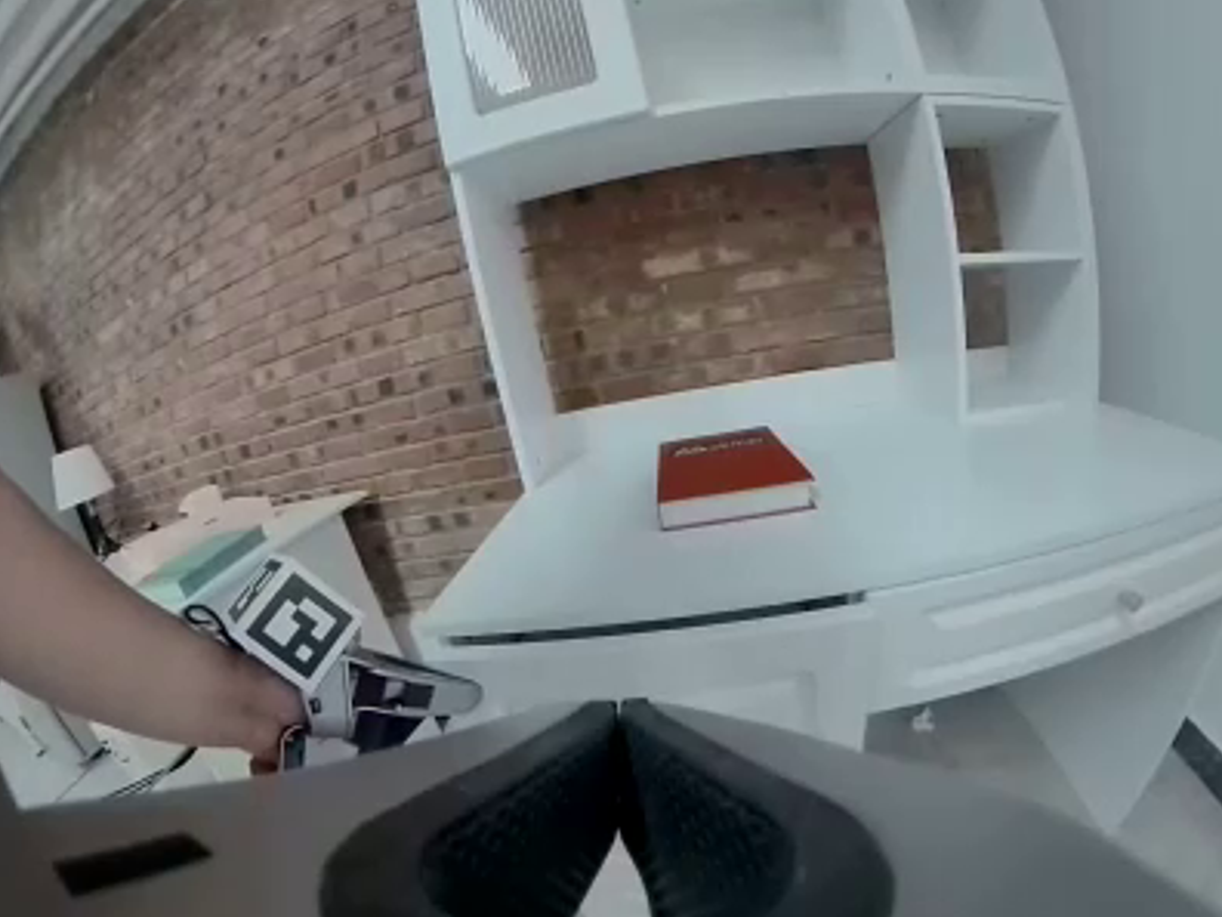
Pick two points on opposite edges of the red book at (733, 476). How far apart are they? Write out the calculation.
True span ≈ 17.4 cm
Edge pixels: (657, 488), (804, 465)
Span in the image = √((804 − 657)² + (488 − 465)²) = 149 px
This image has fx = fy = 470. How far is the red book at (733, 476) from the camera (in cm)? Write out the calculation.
Depth = focal length × true span ÷ span in the image = 470 × 17.4 ÷ 149 = 54.9 cm
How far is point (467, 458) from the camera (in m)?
1.076
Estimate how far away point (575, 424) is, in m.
0.930
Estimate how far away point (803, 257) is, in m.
0.859
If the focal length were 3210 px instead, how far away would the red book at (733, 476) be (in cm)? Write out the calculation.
Depth = focal length × true span ÷ span in the image = 3210 × 17.4 ÷ 149 = 374.9 cm
